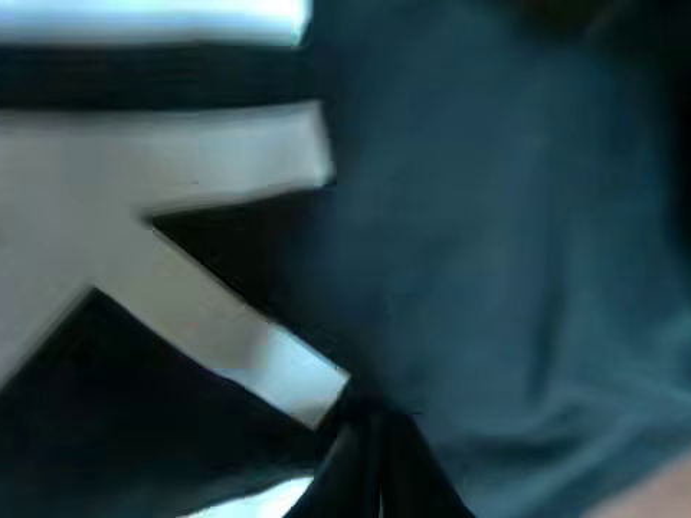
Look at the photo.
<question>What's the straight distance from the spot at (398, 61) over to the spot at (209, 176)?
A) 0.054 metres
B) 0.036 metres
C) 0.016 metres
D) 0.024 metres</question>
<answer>A) 0.054 metres</answer>
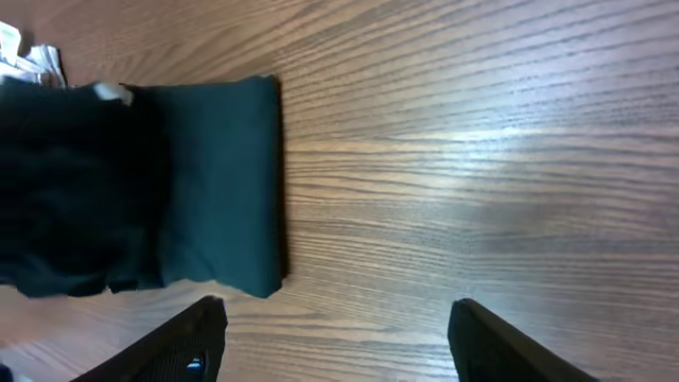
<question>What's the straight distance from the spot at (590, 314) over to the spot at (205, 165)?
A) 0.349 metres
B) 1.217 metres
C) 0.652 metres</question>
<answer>A) 0.349 metres</answer>
